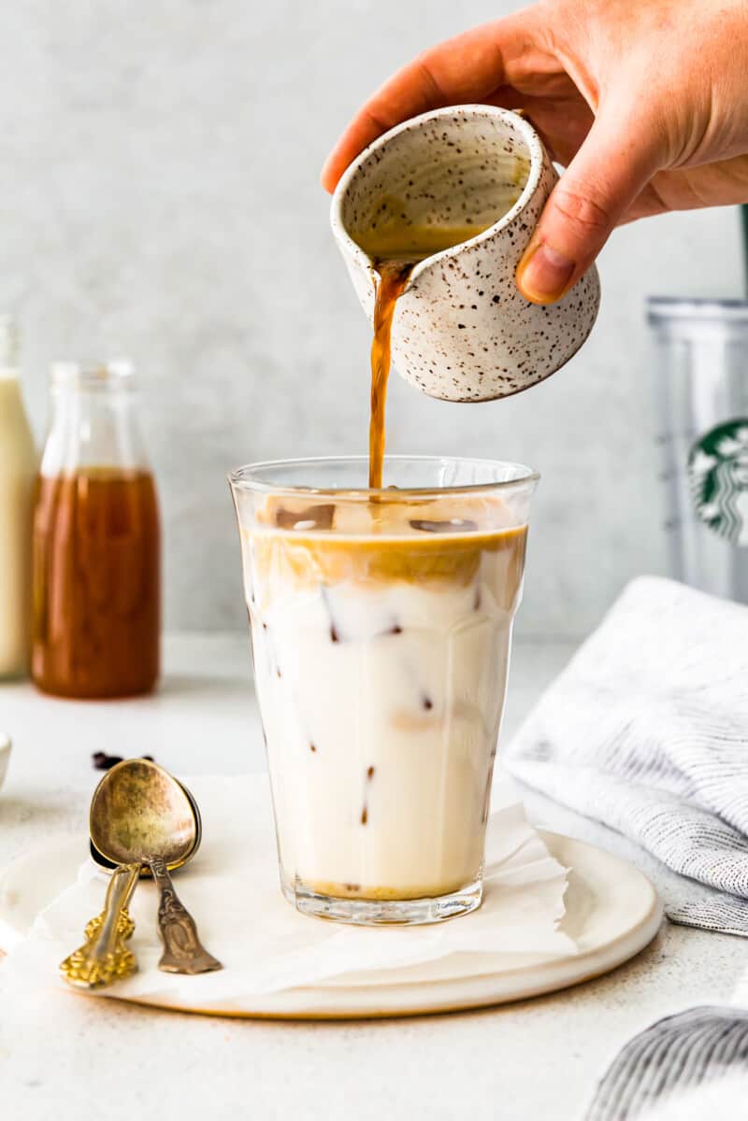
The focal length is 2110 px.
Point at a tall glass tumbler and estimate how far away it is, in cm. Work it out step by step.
Pixel: (381, 672)
Edge pixels: (381, 920), (388, 460)
Apparent span = √((388 - 381)² + (920 - 460)²) = 460 px
Actual span ≈ 12.7 cm
Depth = focal length · actual span / apparent span = 2110 · 12.7 / 460 = 58.3 cm
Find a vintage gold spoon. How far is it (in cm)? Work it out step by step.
Pixel: (139, 842)
Edge pixels: (128, 974), (148, 761)
Apparent span = √((148 - 128)² + (974 - 761)²) = 214 px
Actual span ≈ 6.2 cm
Depth = focal length · actual span / apparent span = 2110 · 6.2 / 214 = 61.1 cm
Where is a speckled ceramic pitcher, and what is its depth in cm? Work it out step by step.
Pixel: (474, 274)
Edge pixels: (423, 114), (506, 394)
Apparent span = √((506 - 423)² + (394 - 114)²) = 292 px
Actual span ≈ 8.7 cm
Depth = focal length · actual span / apparent span = 2110 · 8.7 / 292 = 62.9 cm
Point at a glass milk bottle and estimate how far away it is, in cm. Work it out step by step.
Pixel: (95, 539)
Edge pixels: (95, 368), (95, 694)
Apparent span = 694 - 368 = 326 px
Actual span ≈ 14.1 cm
Depth = focal length · actual span / apparent span = 2110 · 14.1 / 326 = 91.3 cm
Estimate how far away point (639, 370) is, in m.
1.043
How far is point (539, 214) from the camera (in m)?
0.595
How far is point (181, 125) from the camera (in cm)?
104.2
